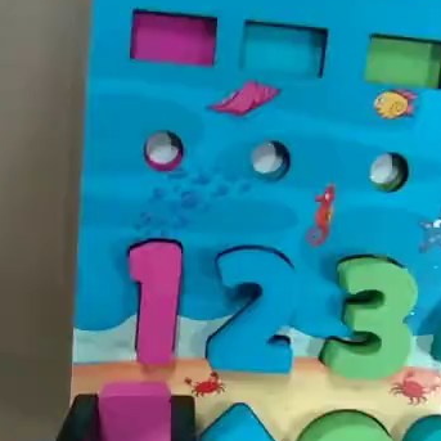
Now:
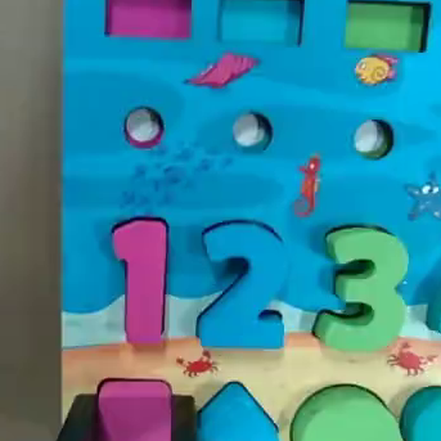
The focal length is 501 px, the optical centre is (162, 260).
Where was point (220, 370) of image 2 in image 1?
[227, 392]
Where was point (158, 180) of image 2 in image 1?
[176, 203]
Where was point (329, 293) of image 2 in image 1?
[338, 321]
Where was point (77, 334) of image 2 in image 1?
[88, 351]
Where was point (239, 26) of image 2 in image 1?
[262, 55]
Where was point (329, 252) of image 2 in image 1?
[340, 281]
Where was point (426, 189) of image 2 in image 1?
[437, 223]
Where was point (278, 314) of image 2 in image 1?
[287, 339]
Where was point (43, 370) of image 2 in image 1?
[52, 384]
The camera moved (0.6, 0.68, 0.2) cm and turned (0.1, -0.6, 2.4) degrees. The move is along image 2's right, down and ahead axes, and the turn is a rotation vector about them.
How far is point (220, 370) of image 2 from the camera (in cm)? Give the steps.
Same point in image 1: (227, 392)
Lens distortion: small
With the camera's turn undone = (227, 392) rotated by (-0.1, 0.6, -2.4) degrees = (238, 390)
Disparity in y = 390 − 370 = 20 px
Pixels from centre = 390 − 260 = 130 px
Depth = (focal length × move down − pixels from centre × move ahead) / disparity = (501 × 0.68 − 130 × 0.2) / 20 = (340.68 − 26) / 20 = 314.68 / 20 = 15.7 cm
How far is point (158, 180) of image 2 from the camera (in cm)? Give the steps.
Same point in image 1: (176, 203)
Lens distortion: small
With the camera's turn undone = (176, 203) rotated by (-0.1, 0.6, -2.4) degrees = (179, 203)
Disparity in y = 203 − 180 = 23 px
Pixels from centre = 203 − 260 = -57 px
Depth = (focal length × move down − pixels from centre × move ahead) / disparity = (501 × 0.68 − (-57) × 0.2) / 23 = (340.68 − (-11.4)) / 23 = 352.08 / 23 = 15.3 cm
